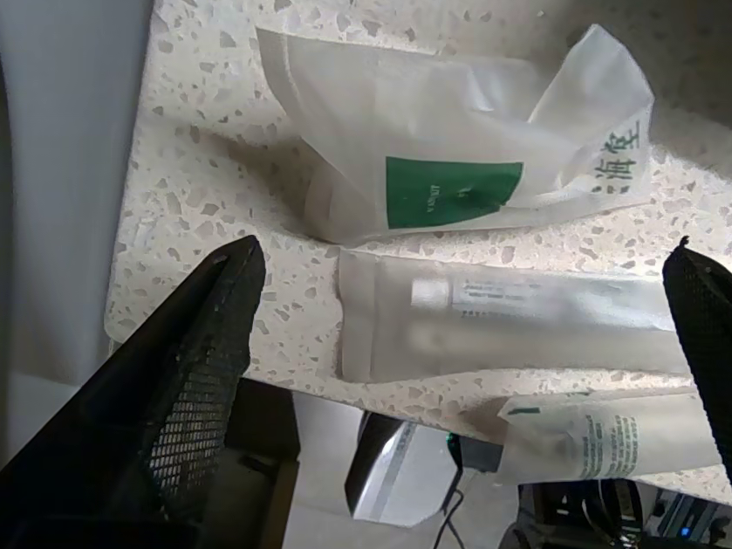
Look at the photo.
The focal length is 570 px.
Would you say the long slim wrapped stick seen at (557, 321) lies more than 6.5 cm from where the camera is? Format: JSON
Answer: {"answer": true}
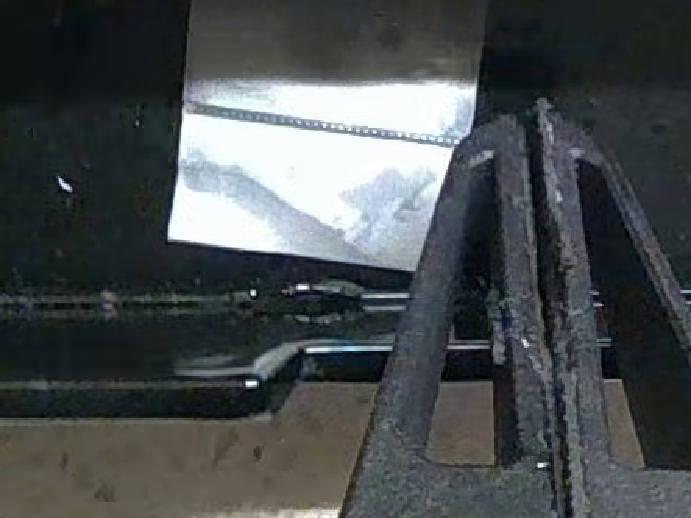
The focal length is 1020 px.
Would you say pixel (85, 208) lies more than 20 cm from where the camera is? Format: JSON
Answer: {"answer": false}
